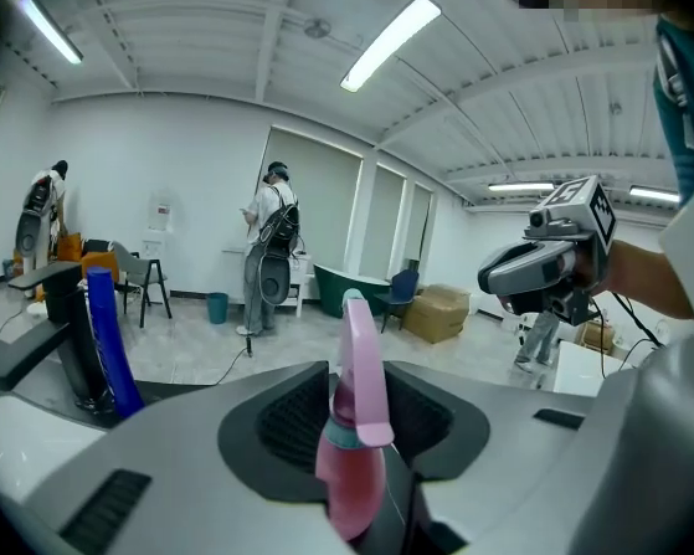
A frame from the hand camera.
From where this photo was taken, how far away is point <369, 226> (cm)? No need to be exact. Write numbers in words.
three hundred forty-five centimetres

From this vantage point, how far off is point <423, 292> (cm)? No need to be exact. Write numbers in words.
two hundred ninety-four centimetres

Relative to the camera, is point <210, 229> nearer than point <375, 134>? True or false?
true

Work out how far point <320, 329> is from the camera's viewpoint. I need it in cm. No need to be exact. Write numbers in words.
two hundred thirty-one centimetres

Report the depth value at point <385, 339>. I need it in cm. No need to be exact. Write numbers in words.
two hundred thirty centimetres

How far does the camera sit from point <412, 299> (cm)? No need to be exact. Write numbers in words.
two hundred fifty-five centimetres

